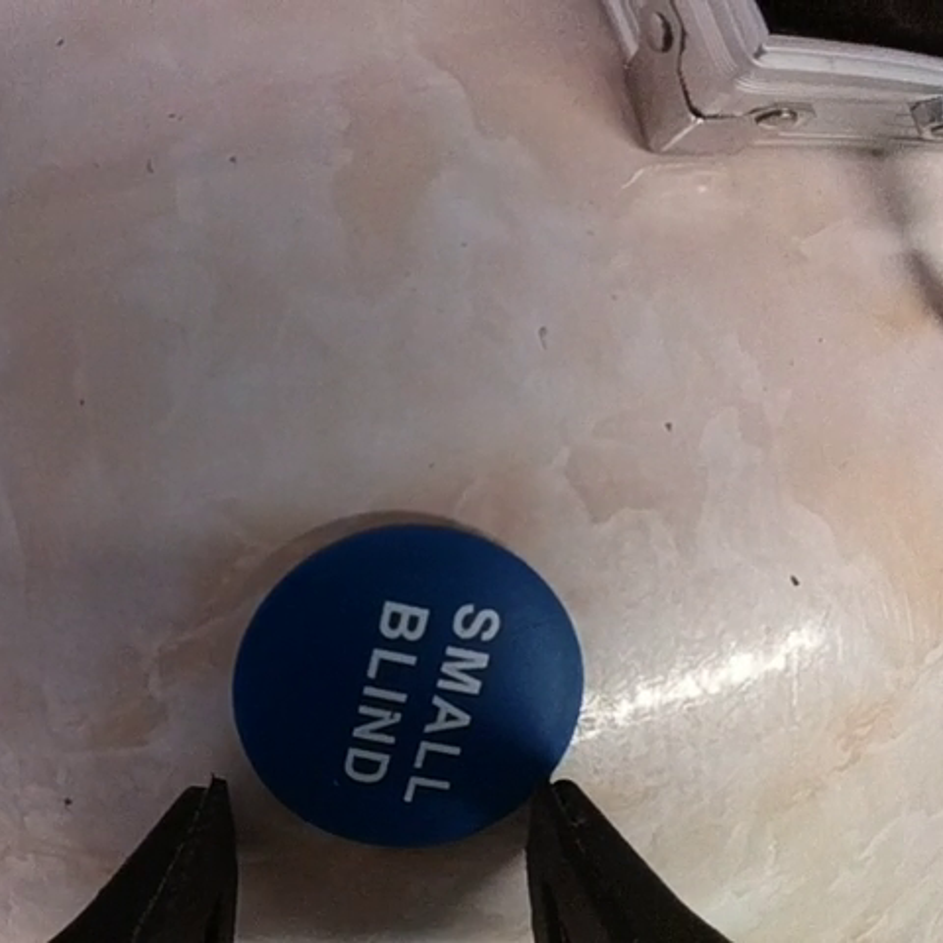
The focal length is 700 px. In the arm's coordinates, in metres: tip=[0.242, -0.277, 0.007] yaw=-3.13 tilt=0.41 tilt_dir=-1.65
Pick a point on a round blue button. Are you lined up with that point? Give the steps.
Round blue button: pixel (411, 666)
Where the gripper would land: (380, 816)
Gap right in the image: about 0.004 m
Gap up in the image: about 0.025 m
Image right, in the arm's axes = (cos(yaw), sin(yaw)) = (cos(-3.13), sin(-3.13)) = (-1.000, -0.012)
Image up, in the arm's axes = (-sin(yaw), cos(yaw)) = (0.012, -1.000)
Move = gap right * image right + gap up * image up = 0.004 * (-1.000, -0.012) + 0.025 * (0.012, -1.000) = (-0.004, -0.025) m
Goal = tip + move = (0.242, -0.277) + (-0.004, -0.025) = (0.238, -0.302) m
Length of the move = sqrt((-0.004)^2 + (-0.025)^2) = 0.025 m
Lined up (within 0.02 m)? 0.025 >= 0.02, so no
